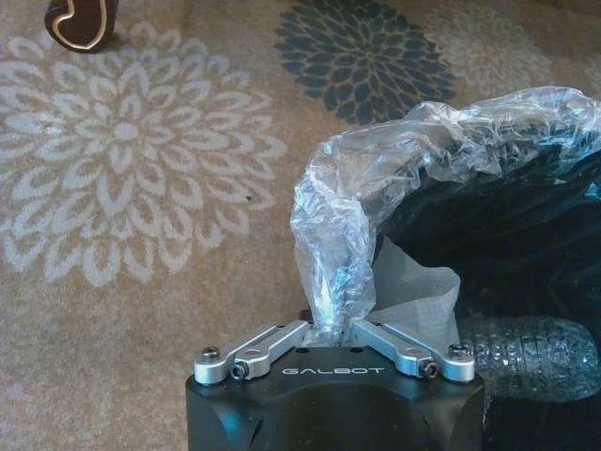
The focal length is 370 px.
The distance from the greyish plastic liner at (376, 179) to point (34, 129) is 51.8 cm.
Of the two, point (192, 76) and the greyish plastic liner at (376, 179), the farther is point (192, 76).
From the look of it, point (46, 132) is 49.1 cm from the camera.
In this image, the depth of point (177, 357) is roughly 42.0 cm.
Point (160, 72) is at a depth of 58.2 cm.
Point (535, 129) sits 18.2 cm from the camera.
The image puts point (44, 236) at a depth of 43.6 cm.
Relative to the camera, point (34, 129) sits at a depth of 48.9 cm.
